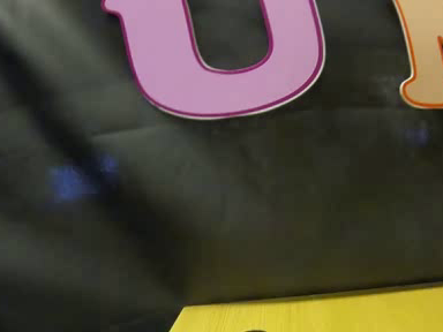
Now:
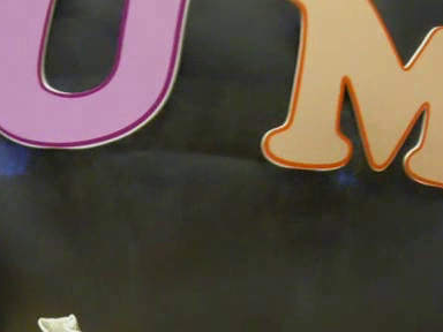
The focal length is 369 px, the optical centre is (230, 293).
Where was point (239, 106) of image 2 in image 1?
[368, 67]
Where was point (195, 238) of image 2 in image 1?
[364, 176]
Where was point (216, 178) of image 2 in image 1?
[370, 125]
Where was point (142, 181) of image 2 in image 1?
[313, 134]
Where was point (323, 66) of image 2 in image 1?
[420, 30]
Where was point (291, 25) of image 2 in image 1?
[384, 2]
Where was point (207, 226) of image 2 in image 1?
[371, 165]
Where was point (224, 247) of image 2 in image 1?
[388, 181]
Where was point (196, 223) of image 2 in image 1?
[363, 164]
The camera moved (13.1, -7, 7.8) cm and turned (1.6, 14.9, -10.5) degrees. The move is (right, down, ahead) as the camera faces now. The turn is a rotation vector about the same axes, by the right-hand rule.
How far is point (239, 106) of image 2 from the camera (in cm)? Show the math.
In image 1: (368, 67)
Lens distortion: too large to triangulate
Depth ≈ 35.5 cm
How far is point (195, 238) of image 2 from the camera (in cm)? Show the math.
In image 1: (364, 176)
Lens distortion: too large to triangulate
Depth ≈ 42.9 cm
